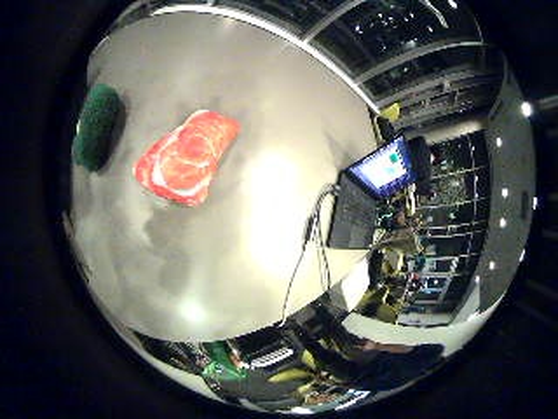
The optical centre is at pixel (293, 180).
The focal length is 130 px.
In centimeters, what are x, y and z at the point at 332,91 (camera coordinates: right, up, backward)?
(16.5, 39.0, -52.9)

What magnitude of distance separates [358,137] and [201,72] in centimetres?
66.9

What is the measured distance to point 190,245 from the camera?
16.0 cm

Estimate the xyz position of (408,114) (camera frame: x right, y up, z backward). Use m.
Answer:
(3.135, 1.717, -2.675)

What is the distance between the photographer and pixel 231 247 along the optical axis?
7.95 inches

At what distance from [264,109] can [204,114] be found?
0.160m

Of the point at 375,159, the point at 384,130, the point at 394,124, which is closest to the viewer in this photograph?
the point at 375,159

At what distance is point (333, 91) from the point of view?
0.540 meters

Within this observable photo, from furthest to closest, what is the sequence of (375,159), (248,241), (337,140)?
(337,140)
(375,159)
(248,241)

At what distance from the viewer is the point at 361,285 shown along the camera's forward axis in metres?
1.065

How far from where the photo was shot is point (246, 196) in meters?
0.239

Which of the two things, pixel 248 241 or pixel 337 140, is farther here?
pixel 337 140

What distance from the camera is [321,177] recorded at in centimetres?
38.1

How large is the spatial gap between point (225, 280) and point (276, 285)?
0.116 meters

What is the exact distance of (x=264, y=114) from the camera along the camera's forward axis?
0.289m

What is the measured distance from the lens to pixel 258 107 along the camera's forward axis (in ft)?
0.926

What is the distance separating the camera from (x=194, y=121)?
0.473ft

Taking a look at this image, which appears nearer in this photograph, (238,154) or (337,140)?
(238,154)

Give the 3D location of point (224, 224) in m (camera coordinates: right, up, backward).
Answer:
(-0.127, -0.085, -0.203)

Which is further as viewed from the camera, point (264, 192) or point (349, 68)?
point (349, 68)

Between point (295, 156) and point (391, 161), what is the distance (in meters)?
0.325

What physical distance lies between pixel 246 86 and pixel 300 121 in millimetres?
175

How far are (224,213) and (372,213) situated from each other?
60.6 cm
